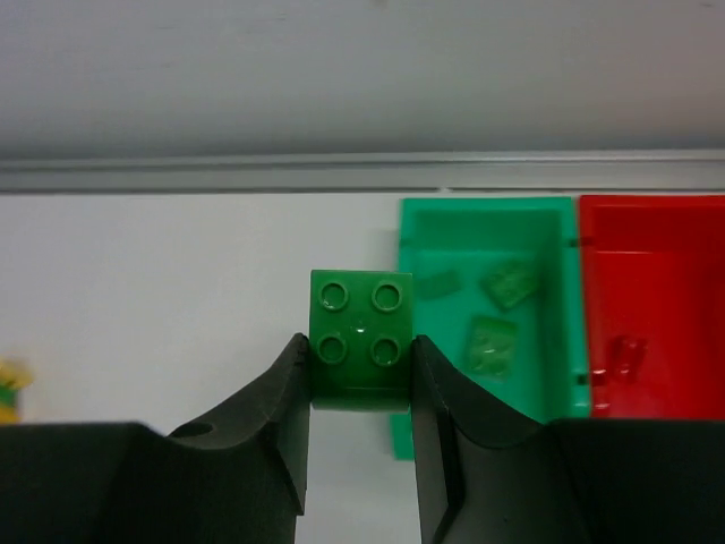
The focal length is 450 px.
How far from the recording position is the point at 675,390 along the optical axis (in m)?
0.32

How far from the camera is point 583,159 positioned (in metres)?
0.42

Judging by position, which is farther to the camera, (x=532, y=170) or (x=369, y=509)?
(x=532, y=170)

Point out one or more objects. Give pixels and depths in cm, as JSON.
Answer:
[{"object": "green bin", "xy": [482, 206], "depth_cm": 31.4}, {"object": "table", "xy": [171, 285], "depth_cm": 42.7}, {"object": "red bin", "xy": [651, 206], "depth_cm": 29.4}]

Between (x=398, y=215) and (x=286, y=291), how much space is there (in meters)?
0.12

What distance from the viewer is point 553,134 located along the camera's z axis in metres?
0.41

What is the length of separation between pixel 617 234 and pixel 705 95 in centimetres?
14.5

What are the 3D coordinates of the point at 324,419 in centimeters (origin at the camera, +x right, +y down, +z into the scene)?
(-3.5, 11.7, 35.9)

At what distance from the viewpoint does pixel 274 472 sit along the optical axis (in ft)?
0.26

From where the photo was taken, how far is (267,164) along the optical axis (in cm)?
47.1

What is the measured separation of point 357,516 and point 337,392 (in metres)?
0.25

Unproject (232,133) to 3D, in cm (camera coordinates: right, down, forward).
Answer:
(-13.8, -14.5, 45.3)

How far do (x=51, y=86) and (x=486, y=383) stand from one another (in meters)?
0.47

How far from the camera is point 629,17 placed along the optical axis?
0.977 feet

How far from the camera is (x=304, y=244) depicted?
416 mm

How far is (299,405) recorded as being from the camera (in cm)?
10.5

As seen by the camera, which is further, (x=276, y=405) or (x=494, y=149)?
(x=494, y=149)
